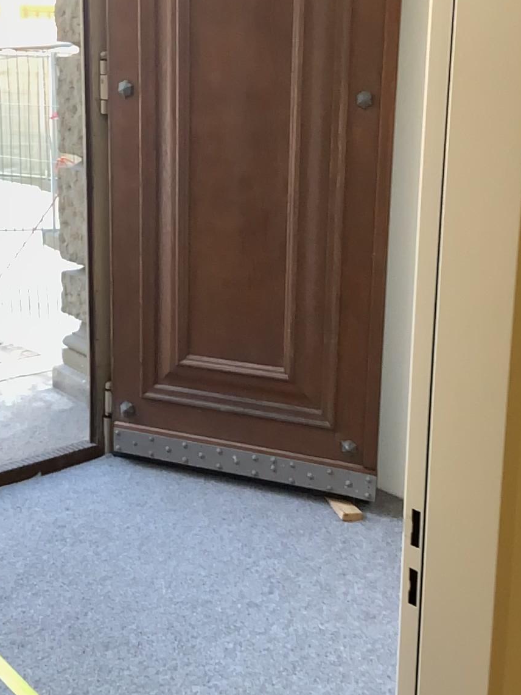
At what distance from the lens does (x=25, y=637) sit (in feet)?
9.26

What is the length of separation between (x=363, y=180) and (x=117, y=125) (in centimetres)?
104

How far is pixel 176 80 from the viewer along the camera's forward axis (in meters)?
3.54

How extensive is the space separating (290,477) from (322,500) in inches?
5.8

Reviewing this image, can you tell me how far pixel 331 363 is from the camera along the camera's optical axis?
3585mm

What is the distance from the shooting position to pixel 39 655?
2.74 m

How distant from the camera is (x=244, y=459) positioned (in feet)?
12.6

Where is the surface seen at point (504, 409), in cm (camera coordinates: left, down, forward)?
(-28, 7, 110)

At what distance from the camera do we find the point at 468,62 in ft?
3.44

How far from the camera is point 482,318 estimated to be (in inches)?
43.0

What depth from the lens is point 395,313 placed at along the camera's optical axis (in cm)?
342

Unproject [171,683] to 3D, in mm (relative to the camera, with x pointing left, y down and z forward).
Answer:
(233, 883, 2636)

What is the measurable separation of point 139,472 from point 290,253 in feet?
3.73

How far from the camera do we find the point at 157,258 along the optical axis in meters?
3.76

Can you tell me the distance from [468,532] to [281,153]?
2473 mm

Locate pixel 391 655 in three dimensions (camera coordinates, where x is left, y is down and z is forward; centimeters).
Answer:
(-34, 81, 261)
